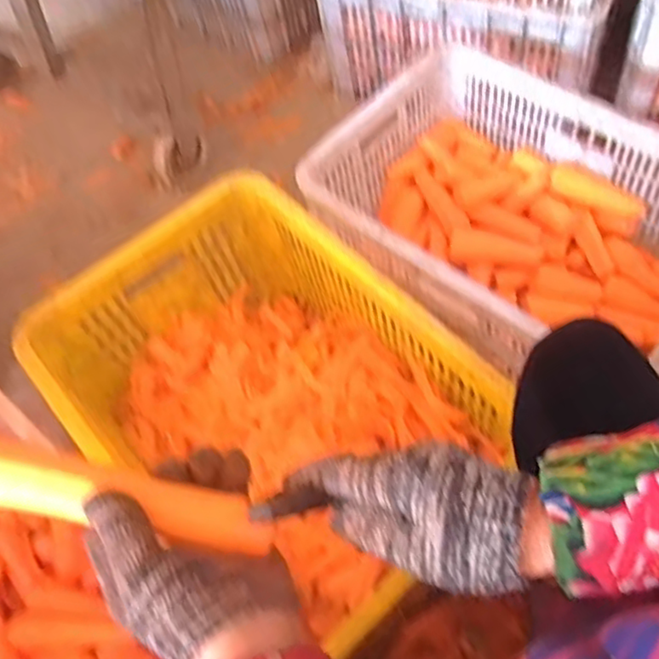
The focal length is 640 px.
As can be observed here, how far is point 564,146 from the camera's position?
3.047ft

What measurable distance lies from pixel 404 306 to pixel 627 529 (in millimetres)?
451

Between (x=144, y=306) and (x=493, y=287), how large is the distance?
0.497 m

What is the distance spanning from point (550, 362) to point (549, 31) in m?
0.721

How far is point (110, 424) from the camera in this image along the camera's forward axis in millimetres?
894

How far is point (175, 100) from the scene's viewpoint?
45.50 inches

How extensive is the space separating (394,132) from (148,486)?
30.53 inches

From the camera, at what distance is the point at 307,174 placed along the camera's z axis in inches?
34.19

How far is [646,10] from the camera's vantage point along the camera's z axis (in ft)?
3.157

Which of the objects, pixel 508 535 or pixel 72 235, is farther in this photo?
pixel 72 235

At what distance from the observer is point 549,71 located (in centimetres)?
106.6

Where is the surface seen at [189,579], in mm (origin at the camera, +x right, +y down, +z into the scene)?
(-64, 119, 316)

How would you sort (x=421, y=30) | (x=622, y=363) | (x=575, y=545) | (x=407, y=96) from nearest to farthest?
1. (x=575, y=545)
2. (x=622, y=363)
3. (x=407, y=96)
4. (x=421, y=30)

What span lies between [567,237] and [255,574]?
77.3 cm

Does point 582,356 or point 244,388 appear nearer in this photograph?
point 582,356

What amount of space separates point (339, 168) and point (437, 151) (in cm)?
18.2

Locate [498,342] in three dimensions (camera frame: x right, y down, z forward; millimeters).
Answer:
(225, 17, 819)

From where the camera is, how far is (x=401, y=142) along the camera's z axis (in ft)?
3.337

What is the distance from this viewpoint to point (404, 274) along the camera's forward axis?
867 millimetres

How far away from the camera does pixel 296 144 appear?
50.04 inches

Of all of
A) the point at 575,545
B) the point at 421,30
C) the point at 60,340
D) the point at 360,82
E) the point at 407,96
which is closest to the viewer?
the point at 575,545

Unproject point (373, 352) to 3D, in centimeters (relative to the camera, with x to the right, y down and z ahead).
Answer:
(6.1, 2.9, 81.8)
